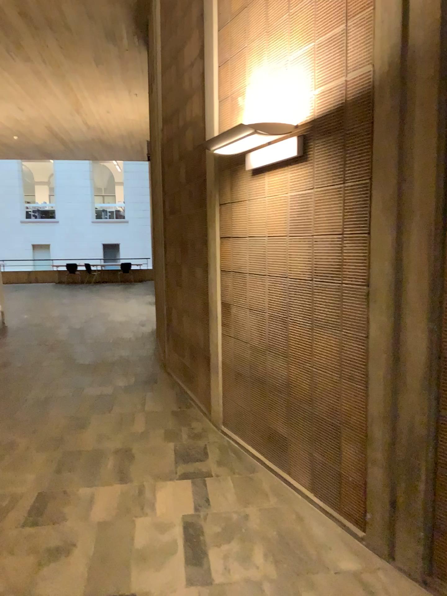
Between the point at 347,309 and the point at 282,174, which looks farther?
the point at 282,174

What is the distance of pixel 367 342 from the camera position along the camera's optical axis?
2.38 m

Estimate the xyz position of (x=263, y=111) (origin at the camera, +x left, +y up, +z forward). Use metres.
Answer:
(-0.24, 1.16, 3.12)

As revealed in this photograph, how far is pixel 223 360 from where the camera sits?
13.0 ft

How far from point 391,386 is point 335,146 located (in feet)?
4.01

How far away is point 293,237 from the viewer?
9.57 ft

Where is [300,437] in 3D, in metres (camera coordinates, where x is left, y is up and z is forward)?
(-0.46, -0.85, 2.99)

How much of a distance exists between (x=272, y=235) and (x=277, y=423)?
48.1 inches

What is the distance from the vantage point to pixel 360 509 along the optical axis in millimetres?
2527

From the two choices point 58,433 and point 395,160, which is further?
point 58,433

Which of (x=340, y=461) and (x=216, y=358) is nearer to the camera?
(x=340, y=461)

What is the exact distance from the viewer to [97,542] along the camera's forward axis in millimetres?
2539

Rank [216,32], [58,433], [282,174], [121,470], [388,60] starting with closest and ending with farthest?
[388,60] < [282,174] < [121,470] < [216,32] < [58,433]

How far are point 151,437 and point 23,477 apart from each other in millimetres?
975

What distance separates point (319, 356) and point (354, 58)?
1531 millimetres

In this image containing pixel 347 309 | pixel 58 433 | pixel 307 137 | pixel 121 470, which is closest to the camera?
pixel 347 309

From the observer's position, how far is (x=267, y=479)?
10.5 feet

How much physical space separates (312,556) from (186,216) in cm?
305

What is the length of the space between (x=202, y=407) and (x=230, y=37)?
3.03m

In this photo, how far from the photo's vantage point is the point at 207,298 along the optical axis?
424cm

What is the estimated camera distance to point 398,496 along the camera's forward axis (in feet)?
7.44

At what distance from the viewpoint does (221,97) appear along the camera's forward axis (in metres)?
3.69

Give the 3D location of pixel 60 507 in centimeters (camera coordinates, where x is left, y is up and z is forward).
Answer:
(95, -123, 288)
